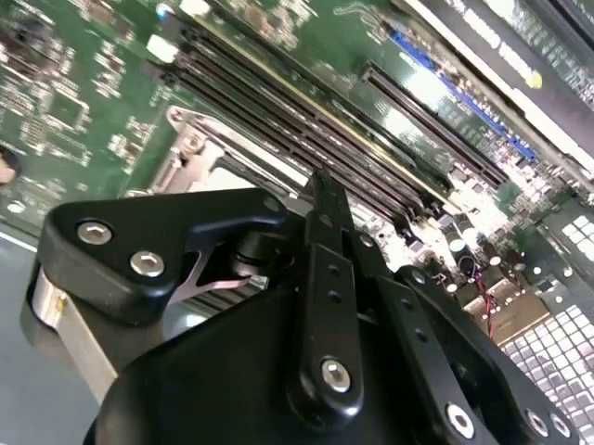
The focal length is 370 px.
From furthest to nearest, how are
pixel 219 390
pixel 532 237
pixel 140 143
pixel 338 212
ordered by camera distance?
pixel 532 237 > pixel 140 143 > pixel 338 212 > pixel 219 390

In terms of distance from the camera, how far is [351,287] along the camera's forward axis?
9.1cm

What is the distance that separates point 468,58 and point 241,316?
85 millimetres

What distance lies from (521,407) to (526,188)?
0.475 feet

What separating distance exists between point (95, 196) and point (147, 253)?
5.92 inches

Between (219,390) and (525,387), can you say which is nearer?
(219,390)

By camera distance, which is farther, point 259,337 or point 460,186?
point 460,186

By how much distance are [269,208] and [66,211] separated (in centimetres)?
5.6

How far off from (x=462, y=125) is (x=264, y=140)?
0.10 meters

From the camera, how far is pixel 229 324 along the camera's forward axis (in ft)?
0.24

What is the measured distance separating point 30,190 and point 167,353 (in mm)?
192

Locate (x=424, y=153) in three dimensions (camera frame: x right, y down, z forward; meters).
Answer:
(0.064, -0.033, 0.183)

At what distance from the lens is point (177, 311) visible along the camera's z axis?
24.8 cm

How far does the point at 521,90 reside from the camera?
9.7 centimetres

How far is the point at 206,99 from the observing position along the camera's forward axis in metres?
0.17

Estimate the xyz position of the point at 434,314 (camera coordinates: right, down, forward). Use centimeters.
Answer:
(4.1, 2.8, 10.7)

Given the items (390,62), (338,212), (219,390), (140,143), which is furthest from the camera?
(140,143)

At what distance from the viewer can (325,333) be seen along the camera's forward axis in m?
0.07

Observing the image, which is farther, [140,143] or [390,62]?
[140,143]

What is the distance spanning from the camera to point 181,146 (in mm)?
179

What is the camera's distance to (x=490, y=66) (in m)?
0.09

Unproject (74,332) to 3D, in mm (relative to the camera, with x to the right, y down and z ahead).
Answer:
(-44, 23, 73)

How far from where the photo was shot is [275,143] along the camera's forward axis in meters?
0.18
